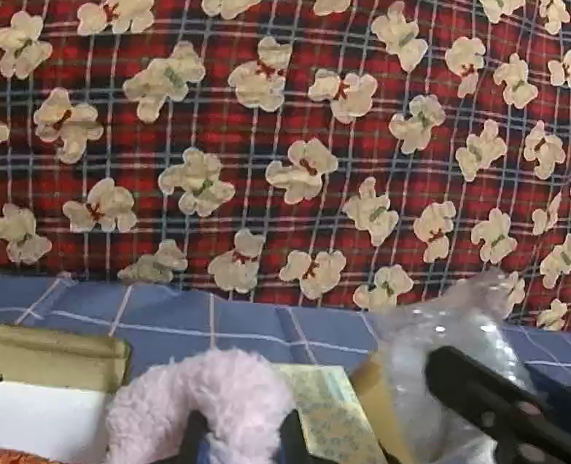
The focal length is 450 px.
[request] From this vantage point, how far off is the spot at pixel (x=65, y=397)?
[reply] 9.4 inches
[request] Taking depth into account, what's the distance between the spot at pixel (x=475, y=386) and the spot at pixel (x=478, y=107)?
[reply] 18.3 inches
[request] Please compare the spot at pixel (x=381, y=306) and the spot at pixel (x=113, y=358) and say which is nearer to the camera.
[reply] the spot at pixel (x=113, y=358)
[request] What's the length of the vector from the spot at pixel (x=52, y=352) to the spot at pixel (x=430, y=211)?
[reply] 17.3 inches
[request] What distance is the spot at pixel (x=478, y=107) from the camera at?
[reply] 19.7 inches
[request] How far are the spot at pixel (x=113, y=358) and the spot at pixel (x=381, y=306) from each other?
[reply] 14.7 inches
